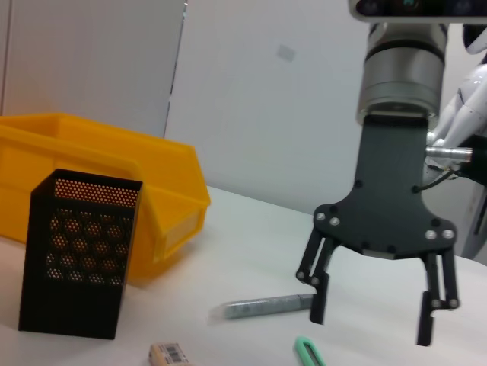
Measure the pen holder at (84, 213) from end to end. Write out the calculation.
Physical span ≈ 12.8 cm
Edges: (63, 334), (88, 174)
Span in pixels = √((88 − 63)² + (334 − 174)²) = 162 px
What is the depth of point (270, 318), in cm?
44.4
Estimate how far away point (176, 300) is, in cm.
44.1
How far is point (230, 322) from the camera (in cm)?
42.2
